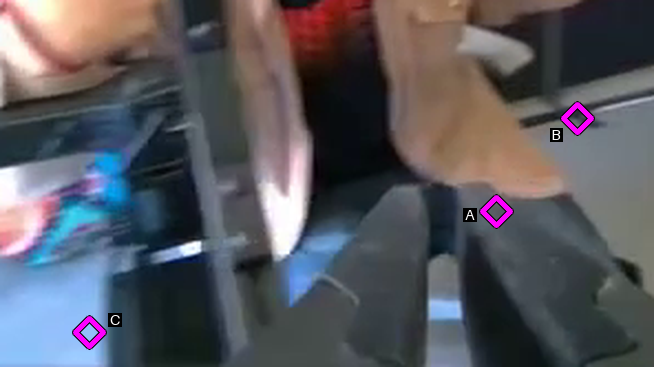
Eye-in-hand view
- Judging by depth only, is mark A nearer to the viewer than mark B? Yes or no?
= Yes
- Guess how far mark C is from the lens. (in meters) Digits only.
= 1.66
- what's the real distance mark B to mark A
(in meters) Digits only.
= 2.42
